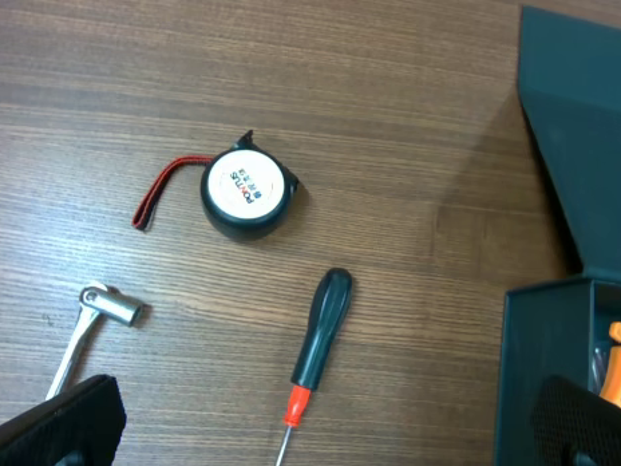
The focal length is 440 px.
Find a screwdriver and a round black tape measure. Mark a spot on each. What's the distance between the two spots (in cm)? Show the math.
Screwdriver: at (332, 299), depth ~ 26.8 cm
Round black tape measure: at (248, 186), depth ~ 25.6 cm
Offset across the image ~ 8.4 cm
Depth offset = 26.8 - 25.6 = 1.2 cm
Total distance = sqrt(offset across the image**2 + depth offset**2) = sqrt(8.4**2 + 1.2**2) = 8.5 cm
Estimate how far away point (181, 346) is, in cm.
26.8
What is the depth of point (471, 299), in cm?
30.1
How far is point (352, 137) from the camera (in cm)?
31.4
